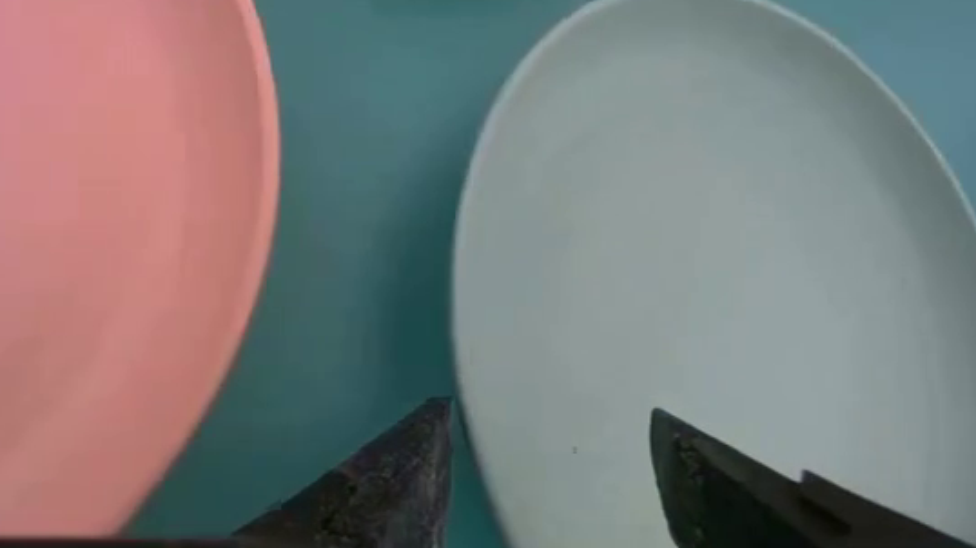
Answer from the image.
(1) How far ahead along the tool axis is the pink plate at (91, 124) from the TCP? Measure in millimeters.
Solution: 22
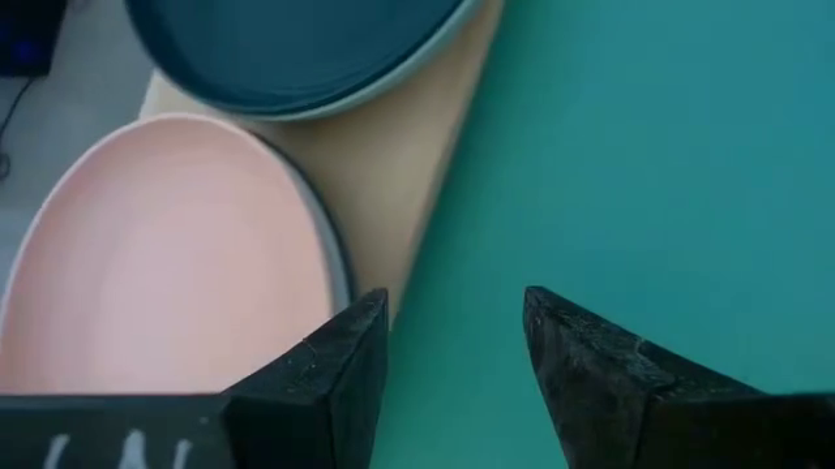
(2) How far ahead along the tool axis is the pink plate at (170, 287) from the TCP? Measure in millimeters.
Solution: 110
